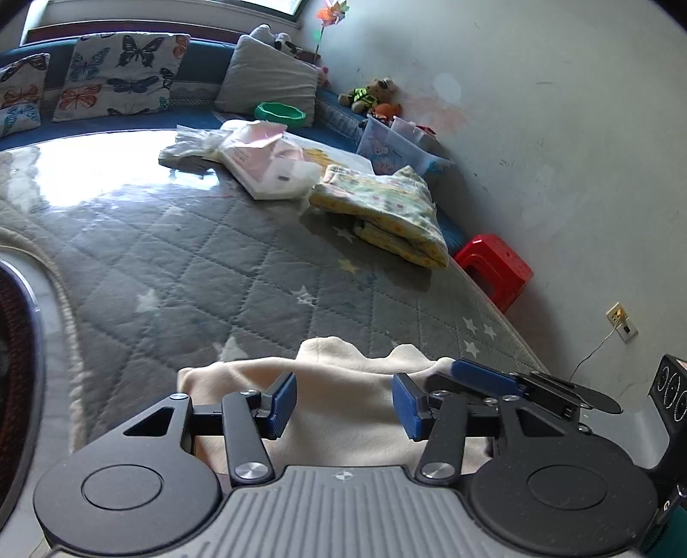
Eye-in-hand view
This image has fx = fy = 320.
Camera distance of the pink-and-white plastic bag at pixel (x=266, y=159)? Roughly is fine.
12 inches

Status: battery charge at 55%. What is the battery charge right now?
The battery charge is at 55%.

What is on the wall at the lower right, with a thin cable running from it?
A wall socket with a plug

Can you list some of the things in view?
Cushions, plastic bags, folded cloth, cream fabric, stool, soft toys

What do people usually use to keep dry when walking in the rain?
An umbrella or raincoat

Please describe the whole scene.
A large surface with a grey quilted, star-patterned cover fills the middle of the view, with cream fabric close to the gripper and folded cloth and plastic packaging farther back. Behind it is a blue seat with cushions and soft toys, next to a plain pale wall.

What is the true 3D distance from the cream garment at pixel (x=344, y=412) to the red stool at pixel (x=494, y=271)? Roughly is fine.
45 inches

